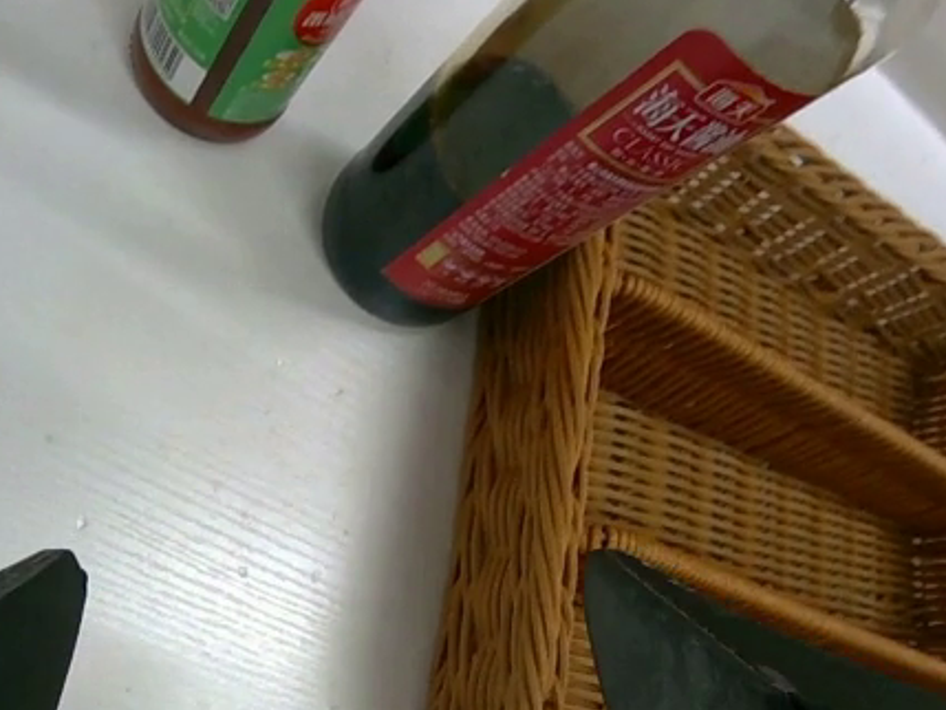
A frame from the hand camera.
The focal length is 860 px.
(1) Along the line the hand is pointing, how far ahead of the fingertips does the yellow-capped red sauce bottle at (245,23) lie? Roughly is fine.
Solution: 16 centimetres
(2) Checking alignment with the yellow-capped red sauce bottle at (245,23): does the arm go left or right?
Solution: Left
